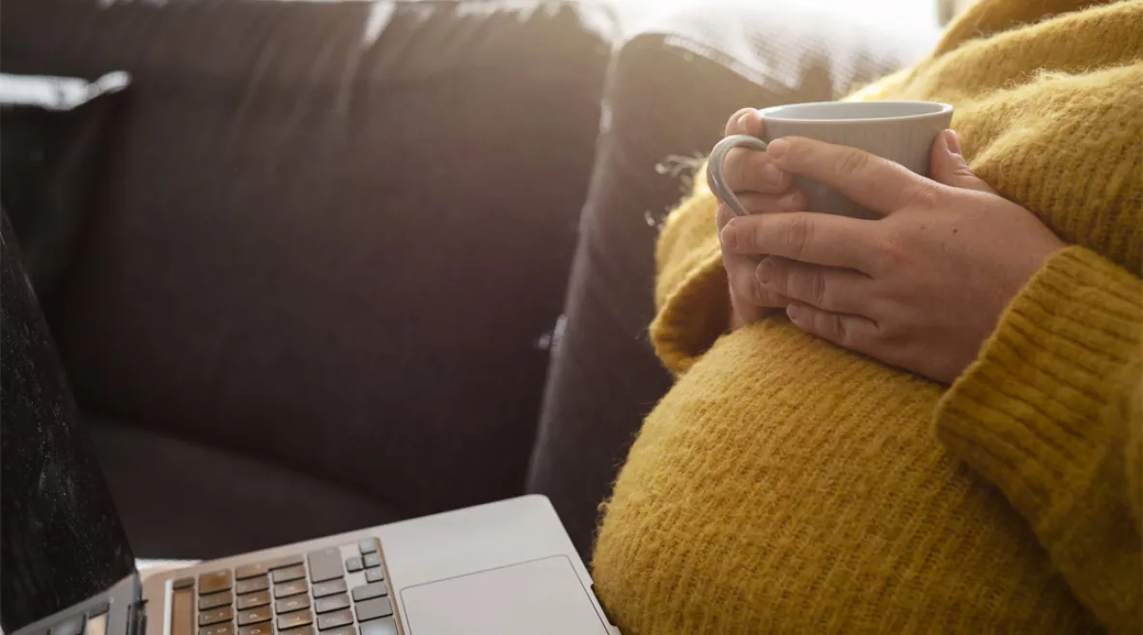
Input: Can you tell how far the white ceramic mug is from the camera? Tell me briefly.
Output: The depth at the white ceramic mug is 69.9 cm.
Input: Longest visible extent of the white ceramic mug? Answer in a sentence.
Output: Measured end to end, the white ceramic mug is approximately 11.5 cm.
